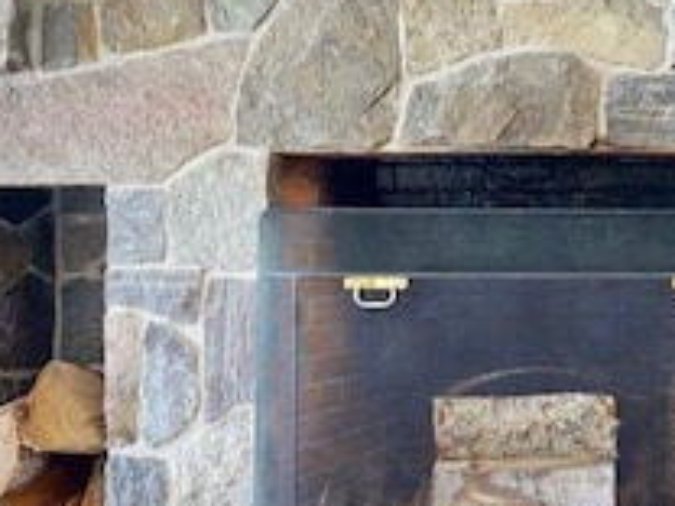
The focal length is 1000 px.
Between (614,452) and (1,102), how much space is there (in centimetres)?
124

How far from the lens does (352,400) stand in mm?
1795

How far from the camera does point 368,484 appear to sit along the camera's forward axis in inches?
72.1

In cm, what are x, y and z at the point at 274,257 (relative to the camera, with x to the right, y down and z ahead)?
(-9, 1, 173)

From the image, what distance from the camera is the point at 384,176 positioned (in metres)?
1.96

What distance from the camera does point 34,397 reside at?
1999 mm

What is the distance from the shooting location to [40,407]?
78.1 inches

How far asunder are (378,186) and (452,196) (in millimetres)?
149

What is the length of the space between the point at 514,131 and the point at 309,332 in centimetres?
49

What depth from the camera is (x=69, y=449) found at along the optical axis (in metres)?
1.98

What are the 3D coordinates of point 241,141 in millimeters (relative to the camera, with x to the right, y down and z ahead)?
(-153, -195, 1771)

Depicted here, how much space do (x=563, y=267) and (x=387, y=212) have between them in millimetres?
308

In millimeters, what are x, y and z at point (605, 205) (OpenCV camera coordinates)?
(517, -90, 1862)

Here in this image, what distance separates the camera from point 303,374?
1751mm

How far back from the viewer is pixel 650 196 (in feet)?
6.11

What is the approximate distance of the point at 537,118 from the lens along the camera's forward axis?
1649 millimetres

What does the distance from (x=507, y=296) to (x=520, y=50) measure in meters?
0.43

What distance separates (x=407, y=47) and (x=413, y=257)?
14.2 inches
